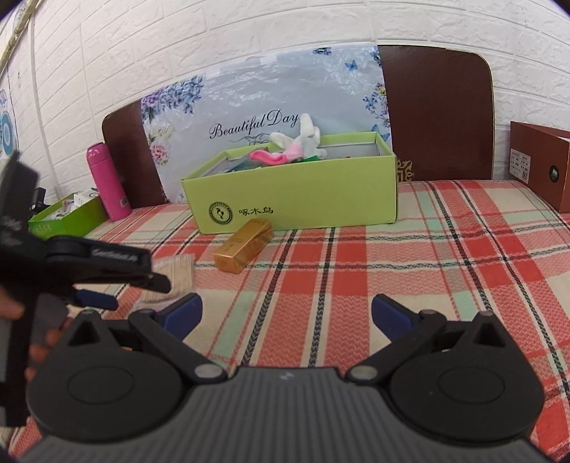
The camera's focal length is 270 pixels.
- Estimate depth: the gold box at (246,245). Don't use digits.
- Twenty-nine centimetres
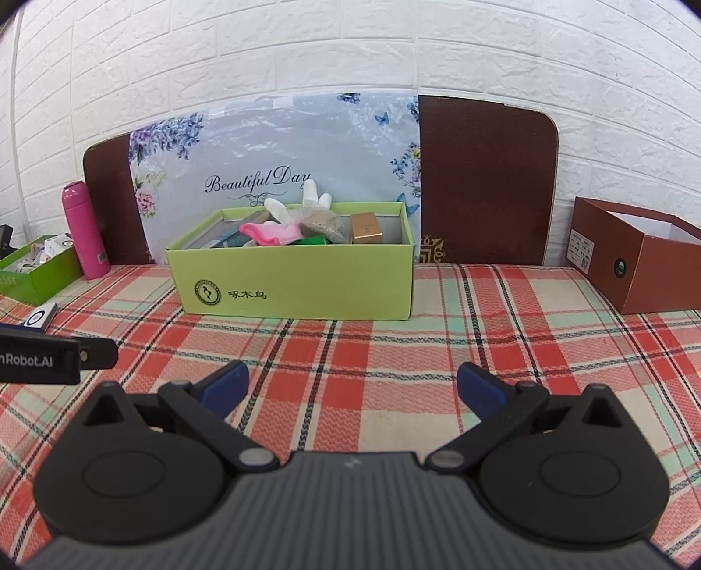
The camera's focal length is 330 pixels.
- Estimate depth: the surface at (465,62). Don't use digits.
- Thirty-six centimetres
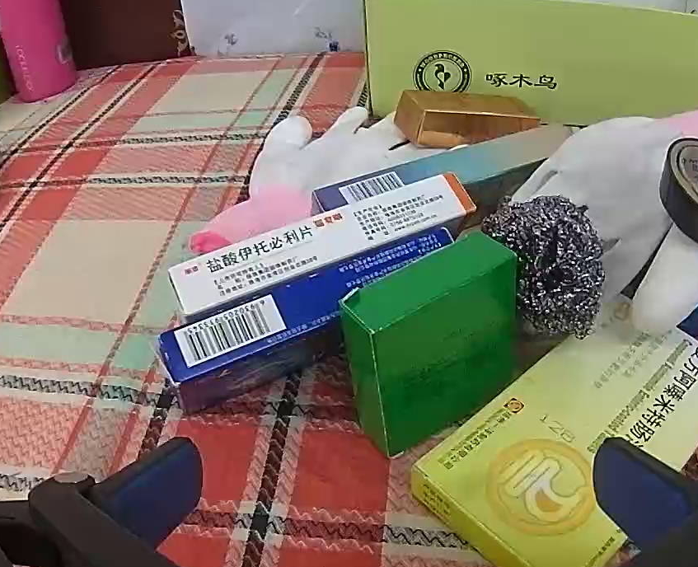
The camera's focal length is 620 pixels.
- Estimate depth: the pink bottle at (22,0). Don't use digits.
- Forty-six centimetres
